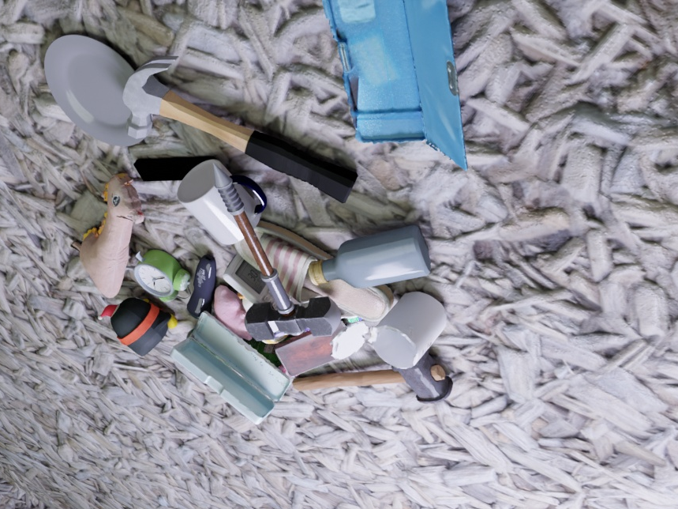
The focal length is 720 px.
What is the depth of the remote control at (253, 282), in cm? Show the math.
Edge pixels: (227, 266), (296, 304)
Physical size across the line of sight ~ 12.6 cm
Size in pixels = sqrt((296 - 227)**2 + (304 - 266)**2) = 79 px
Depth = focal length * physical size / size in pixels = 720 * 12.6 / 79 = 114.8 cm
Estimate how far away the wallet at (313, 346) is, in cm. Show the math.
Edge pixels: (276, 354), (344, 326)
Physical size across the line of sight ~ 12.0 cm
Size in pixels = sqrt((344 - 276)**2 + (354 - 326)**2) = 74 px
Depth = focal length * physical size / size in pixels = 720 * 12.0 / 74 = 116.8 cm
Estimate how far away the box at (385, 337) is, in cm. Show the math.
Edge pixels: (335, 359), (437, 300)
Physical size across the line of sight ~ 16.8 cm
Size in pixels = sqrt((437 - 335)**2 + (359 - 300)**2) = 118 px
Depth = focal length * physical size / size in pixels = 720 * 16.8 / 118 = 102.5 cm
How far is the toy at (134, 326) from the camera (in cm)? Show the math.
Edge pixels: (106, 306), (152, 349)
Physical size across the line of sight ~ 11.9 cm
Size in pixels = sqrt((152 - 106)**2 + (349 - 306)**2) = 63 px
Depth = focal length * physical size / size in pixels = 720 * 11.9 / 63 = 136.0 cm
